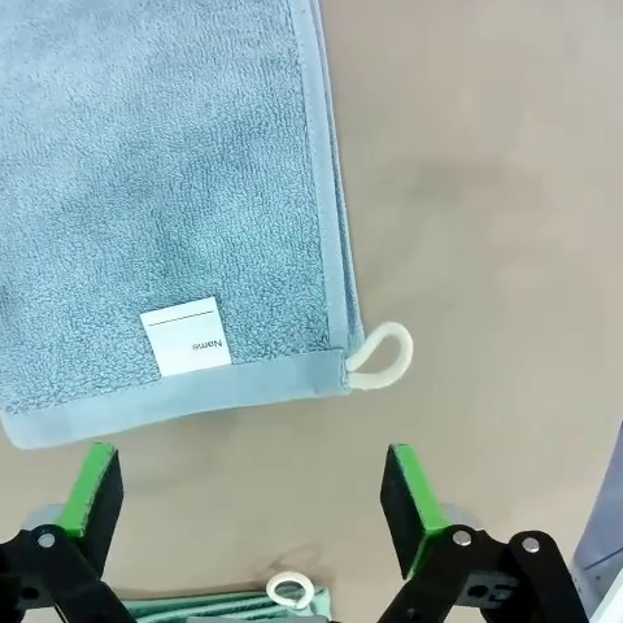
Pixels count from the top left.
1. If the white label were slid to the blue-grey towel seen at (129, 158), which way would it move in the image, down or up?
Up.
2. is a 1.4 cm opening between the fingers wide enough for the white label?
Nope.
